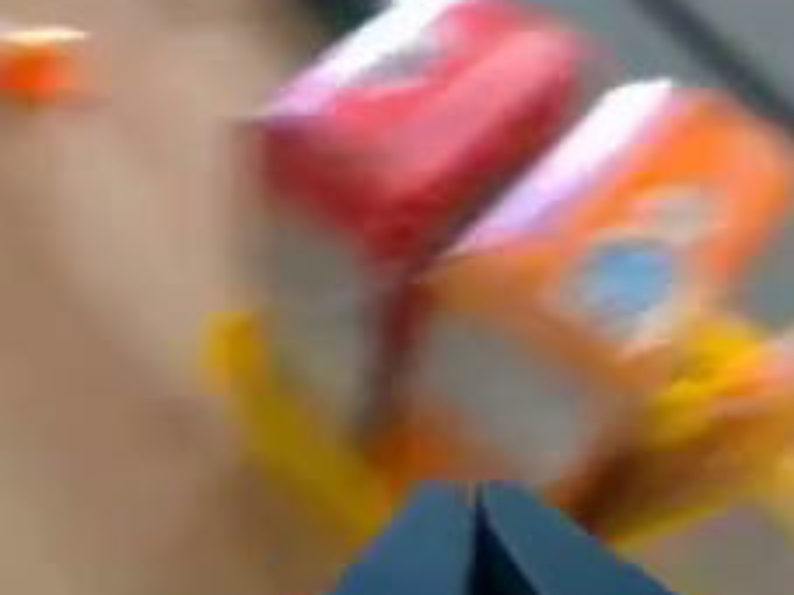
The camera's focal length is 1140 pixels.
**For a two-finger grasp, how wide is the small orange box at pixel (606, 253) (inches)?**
1.7

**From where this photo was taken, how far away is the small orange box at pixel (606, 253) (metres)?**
0.207

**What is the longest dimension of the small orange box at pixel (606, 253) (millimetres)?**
89

